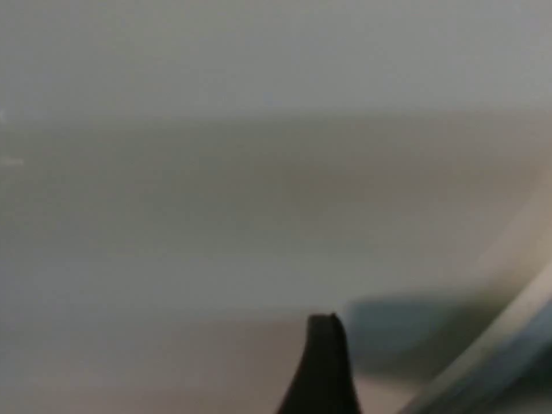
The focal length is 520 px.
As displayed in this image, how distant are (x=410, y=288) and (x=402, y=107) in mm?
43

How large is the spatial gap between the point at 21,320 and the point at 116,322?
0.027 metres

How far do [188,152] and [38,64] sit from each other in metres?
0.038

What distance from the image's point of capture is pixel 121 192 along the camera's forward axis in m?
0.126

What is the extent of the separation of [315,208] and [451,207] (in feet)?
0.100

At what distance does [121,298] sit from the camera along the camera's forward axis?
134 mm

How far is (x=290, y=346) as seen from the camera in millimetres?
134

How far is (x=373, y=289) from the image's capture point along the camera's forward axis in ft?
0.414

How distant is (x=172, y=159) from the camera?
122mm

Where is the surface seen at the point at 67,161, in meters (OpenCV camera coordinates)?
(-0.050, -0.011, 0.126)

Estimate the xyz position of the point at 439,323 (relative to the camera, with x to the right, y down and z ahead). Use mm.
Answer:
(40, 28, 126)

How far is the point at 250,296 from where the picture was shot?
131mm

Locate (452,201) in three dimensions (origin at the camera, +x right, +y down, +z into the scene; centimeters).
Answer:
(4.0, -0.1, 11.8)

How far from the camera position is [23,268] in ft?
0.447

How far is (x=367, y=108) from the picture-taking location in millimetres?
114

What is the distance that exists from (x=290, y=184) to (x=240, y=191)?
0.012 meters

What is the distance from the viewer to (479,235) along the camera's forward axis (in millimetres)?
119

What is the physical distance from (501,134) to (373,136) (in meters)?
0.027
